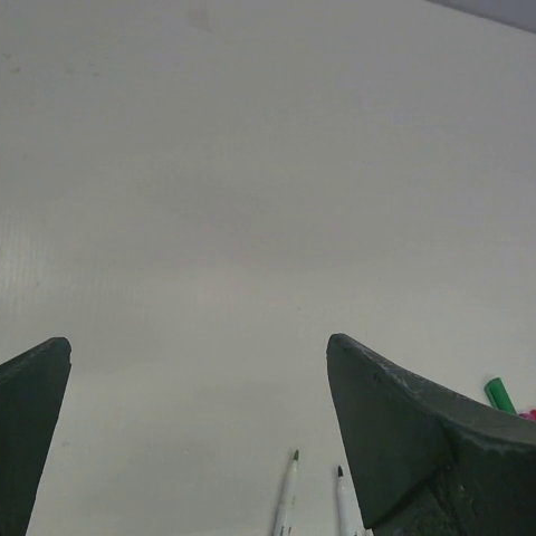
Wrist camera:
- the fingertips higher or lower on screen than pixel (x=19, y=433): higher
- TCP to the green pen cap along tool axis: 85 mm
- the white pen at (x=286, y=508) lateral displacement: 51 mm right
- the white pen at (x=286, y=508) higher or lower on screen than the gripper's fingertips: lower
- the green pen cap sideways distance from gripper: 236 mm right
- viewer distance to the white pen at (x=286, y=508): 284 mm
